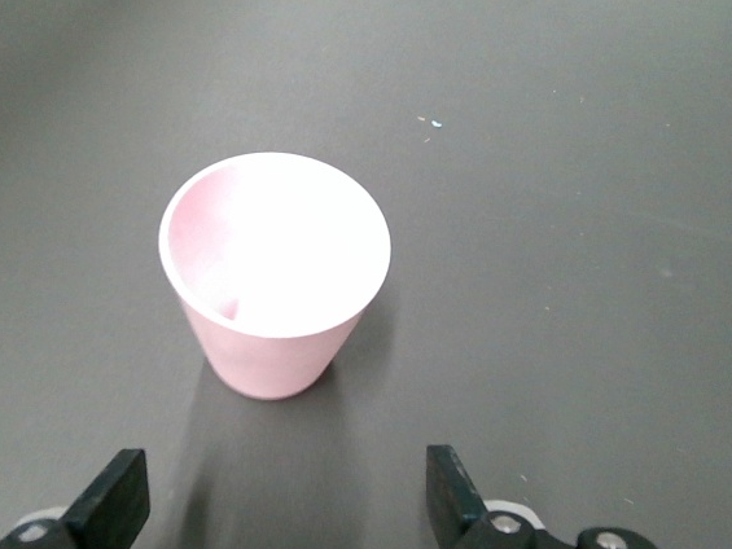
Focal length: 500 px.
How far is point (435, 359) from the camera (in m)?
0.236
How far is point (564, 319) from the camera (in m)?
0.258
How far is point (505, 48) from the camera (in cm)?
39.1
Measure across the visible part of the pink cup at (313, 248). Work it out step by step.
Physical span ≈ 7.3 cm
Edge pixels: (187, 312), (383, 214)
Apparent span = √((383 - 187)² + (312 - 214)²) = 219 px
